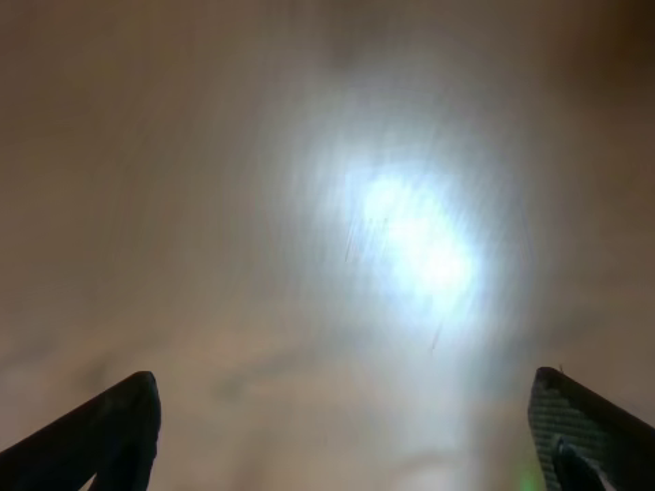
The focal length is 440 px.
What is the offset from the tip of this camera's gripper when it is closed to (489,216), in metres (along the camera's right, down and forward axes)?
(0.053, -0.045, 0.056)

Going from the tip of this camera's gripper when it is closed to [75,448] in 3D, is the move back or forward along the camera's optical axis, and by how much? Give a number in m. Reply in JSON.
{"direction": "back", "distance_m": 0.027}

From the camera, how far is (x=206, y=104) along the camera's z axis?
15.4cm

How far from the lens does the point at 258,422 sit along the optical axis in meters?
0.260

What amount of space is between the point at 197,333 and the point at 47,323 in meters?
0.097

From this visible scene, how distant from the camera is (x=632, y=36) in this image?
11.2cm

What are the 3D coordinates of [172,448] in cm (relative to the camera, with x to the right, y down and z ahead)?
(-10.5, 13.8, 30.3)

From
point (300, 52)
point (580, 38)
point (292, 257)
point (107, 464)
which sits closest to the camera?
point (107, 464)

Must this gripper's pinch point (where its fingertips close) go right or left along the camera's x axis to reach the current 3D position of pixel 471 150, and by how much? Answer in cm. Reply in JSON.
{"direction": "right", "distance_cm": 4.3}

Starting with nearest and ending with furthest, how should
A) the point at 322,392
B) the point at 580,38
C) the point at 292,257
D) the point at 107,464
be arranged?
the point at 107,464 → the point at 580,38 → the point at 292,257 → the point at 322,392

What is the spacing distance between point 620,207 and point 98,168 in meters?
0.192

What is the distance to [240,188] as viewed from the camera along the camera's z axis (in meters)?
0.170

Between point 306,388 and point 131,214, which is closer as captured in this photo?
point 131,214

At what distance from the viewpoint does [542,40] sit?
11.8 centimetres

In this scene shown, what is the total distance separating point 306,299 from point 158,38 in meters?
0.113

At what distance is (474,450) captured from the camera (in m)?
0.226

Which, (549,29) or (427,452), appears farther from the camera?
(427,452)

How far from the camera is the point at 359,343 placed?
0.202 metres

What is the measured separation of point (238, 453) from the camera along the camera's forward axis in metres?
0.286

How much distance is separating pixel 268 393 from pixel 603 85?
0.205 metres

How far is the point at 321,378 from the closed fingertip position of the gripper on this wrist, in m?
0.132

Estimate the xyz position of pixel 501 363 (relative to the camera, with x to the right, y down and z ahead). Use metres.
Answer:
(0.075, 0.051, 0.188)

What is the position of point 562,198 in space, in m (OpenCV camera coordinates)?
(0.077, -0.015, 0.141)

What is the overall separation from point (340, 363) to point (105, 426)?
0.146m

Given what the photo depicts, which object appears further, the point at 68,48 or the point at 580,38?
the point at 68,48

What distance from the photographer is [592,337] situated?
0.169 meters

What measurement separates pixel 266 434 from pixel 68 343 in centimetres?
12.7
